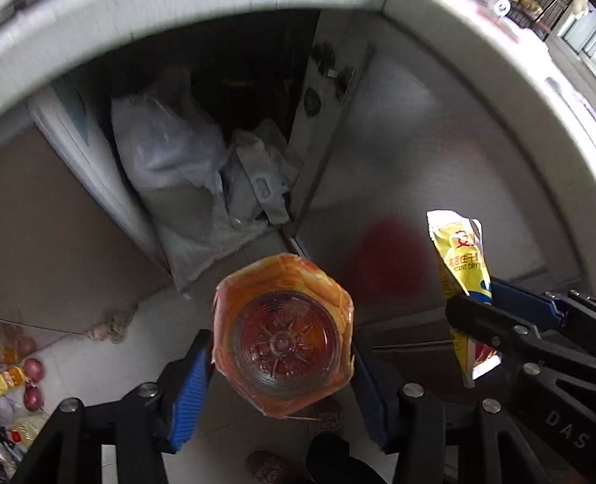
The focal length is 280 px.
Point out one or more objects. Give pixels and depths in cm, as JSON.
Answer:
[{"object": "jar", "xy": [283, 333], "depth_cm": 8.7}]

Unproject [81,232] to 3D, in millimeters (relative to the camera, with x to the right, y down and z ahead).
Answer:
(-312, -20, 319)

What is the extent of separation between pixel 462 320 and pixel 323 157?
15.96 inches

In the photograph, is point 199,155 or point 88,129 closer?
point 88,129

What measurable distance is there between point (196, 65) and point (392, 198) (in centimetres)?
38.6

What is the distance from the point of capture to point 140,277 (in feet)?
1.898

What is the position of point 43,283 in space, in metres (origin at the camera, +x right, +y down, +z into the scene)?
(-0.444, 0.064, 0.336)

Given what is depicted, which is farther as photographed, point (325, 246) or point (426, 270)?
point (325, 246)

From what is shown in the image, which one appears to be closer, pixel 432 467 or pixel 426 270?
pixel 432 467

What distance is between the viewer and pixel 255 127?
56.8cm

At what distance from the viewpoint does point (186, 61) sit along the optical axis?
14.54 inches

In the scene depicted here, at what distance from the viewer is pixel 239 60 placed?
1.385ft

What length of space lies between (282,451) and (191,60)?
98.0cm

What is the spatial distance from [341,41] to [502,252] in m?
0.307

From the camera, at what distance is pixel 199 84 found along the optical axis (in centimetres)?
43.3

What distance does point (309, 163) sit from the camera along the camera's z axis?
52.3 centimetres

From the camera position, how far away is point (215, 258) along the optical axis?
698 mm

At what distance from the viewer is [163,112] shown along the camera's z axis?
372 millimetres
